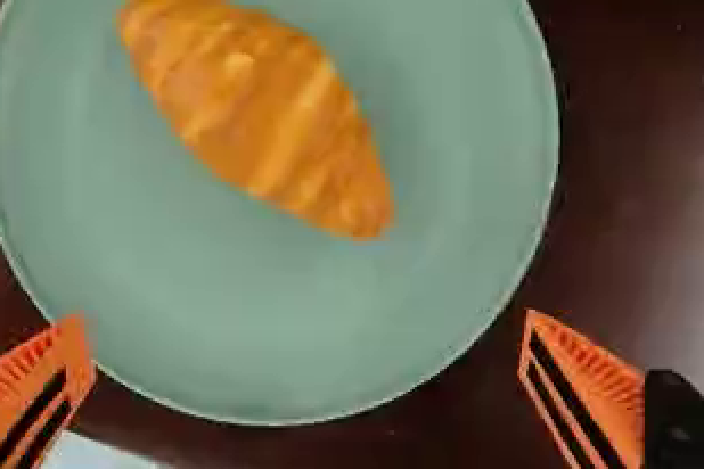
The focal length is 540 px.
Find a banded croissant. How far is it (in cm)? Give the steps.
Location: (260, 114)
Endpoints: (119, 32), (383, 171)
Apparent size = √((383 − 119)² + (171 − 32)²) = 298 px
True size ≈ 12.4 cm
Distance = focal length × true size ÷ apparent size = 540 × 12.4 ÷ 298 = 22.5 cm
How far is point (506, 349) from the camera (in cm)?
26.1
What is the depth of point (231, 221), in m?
0.257
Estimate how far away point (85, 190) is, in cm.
26.5
